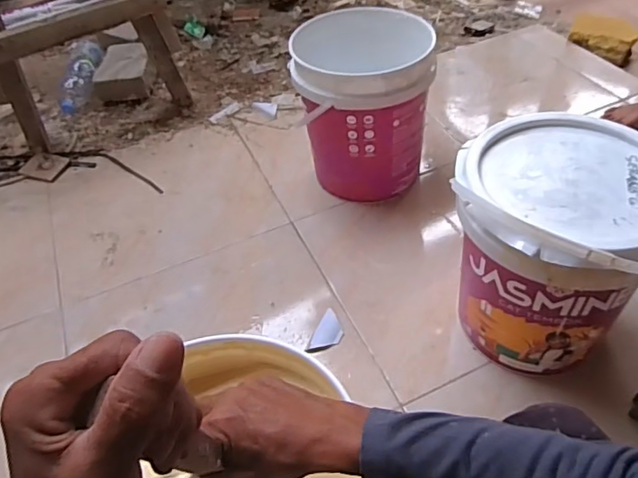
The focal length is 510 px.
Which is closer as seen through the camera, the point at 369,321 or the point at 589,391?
the point at 589,391

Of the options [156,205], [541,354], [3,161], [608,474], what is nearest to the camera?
[608,474]

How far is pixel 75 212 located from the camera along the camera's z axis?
1.24 meters

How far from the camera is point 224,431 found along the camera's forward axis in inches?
15.75

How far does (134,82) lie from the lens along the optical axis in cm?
152.0

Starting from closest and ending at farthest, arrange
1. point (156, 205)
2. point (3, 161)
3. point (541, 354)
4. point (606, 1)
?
point (541, 354)
point (156, 205)
point (3, 161)
point (606, 1)

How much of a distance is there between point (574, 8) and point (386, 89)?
1.37 metres

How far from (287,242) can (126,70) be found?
0.80 m

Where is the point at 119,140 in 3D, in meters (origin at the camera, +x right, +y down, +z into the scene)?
(-0.535, -0.266, 1.426)

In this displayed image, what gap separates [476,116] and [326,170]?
19.20 inches

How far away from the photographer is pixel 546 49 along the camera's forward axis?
63.01 inches

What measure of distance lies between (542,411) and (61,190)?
1218mm

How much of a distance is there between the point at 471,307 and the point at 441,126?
0.66 m

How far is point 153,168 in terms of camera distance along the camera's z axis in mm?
1332

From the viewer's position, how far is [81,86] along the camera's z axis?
1526 millimetres

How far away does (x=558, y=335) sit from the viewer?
744mm

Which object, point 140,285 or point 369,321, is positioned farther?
point 140,285

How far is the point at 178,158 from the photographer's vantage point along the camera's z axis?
135.6 centimetres

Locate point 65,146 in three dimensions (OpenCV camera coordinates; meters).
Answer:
(-0.680, -0.250, 1.438)

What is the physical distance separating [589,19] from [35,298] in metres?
1.66

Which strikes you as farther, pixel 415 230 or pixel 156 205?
pixel 156 205

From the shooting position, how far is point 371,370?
889mm

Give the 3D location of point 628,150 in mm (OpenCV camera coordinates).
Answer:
(454, -130, 726)
